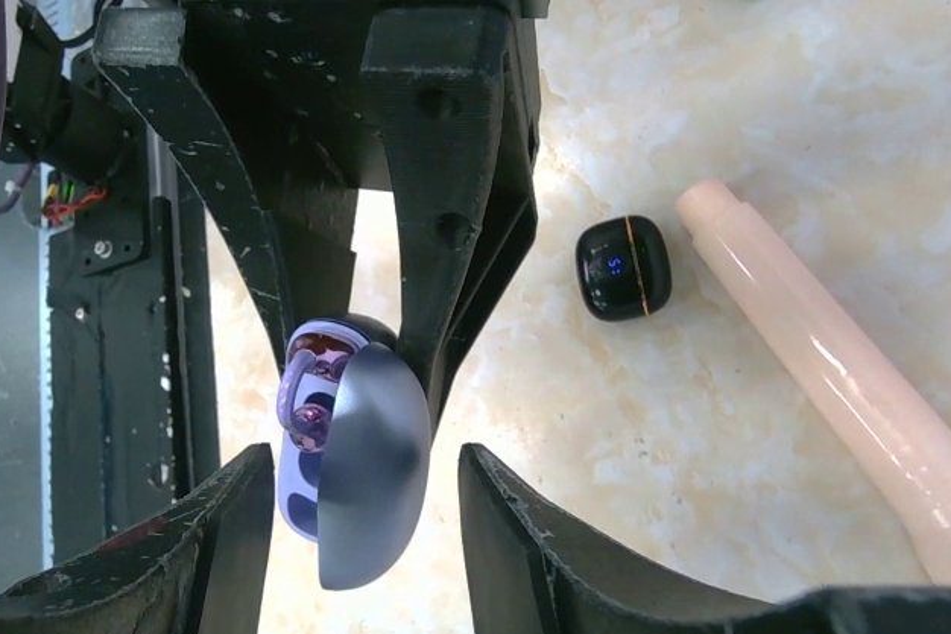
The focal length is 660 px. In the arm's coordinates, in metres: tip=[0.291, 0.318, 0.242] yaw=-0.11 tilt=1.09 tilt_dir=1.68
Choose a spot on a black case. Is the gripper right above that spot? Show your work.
Black case: pixel (623, 268)
Going straight down, the gripper lands at: (365, 460)
Gap right in the image ≈ 0.054 m
Gap up in the image ≈ 0.103 m
Image right, in the arm's axes = (cos(yaw), sin(yaw)) = (cos(-0.11), sin(-0.11)) = (0.994, -0.110)
Image up, in the arm's axes = (-sin(yaw), cos(yaw)) = (0.110, 0.994)
Move = gap right × image right + gap up × image up = 0.054 × (0.994, -0.110) + 0.103 × (0.110, 0.994) = (0.065, 0.096) m
New position = tip + move = (0.291, 0.318) + (0.065, 0.096) = (0.356, 0.414) m
Distance to move = √(0.065² + 0.096²) = 0.116 m
Lined up (within 0.02 m)? 0.116 ≥ 0.02, so no
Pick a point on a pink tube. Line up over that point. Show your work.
Pink tube: pixel (862, 403)
Going straight down, the gripper lands at: (365, 460)
Gap right in the image ≈ 0.146 m
Gap up in the image ≈ 0.029 m
Image right, in the arm's axes = (cos(yaw), sin(yaw)) = (cos(-0.11), sin(-0.11)) = (0.994, -0.110)
Image up, in the arm's axes = (-sin(yaw), cos(yaw)) = (0.110, 0.994)
Move = gap right × image right + gap up × image up = 0.146 × (0.994, -0.110) + 0.029 × (0.110, 0.994) = (0.148, 0.013) m
New position = tip + move = (0.291, 0.318) + (0.148, 0.013) = (0.439, 0.331) m
Distance to move = √(0.148² + 0.013²) = 0.149 m
Lined up to begin with (within 0.02 m)? 0.149 ≥ 0.02, so no
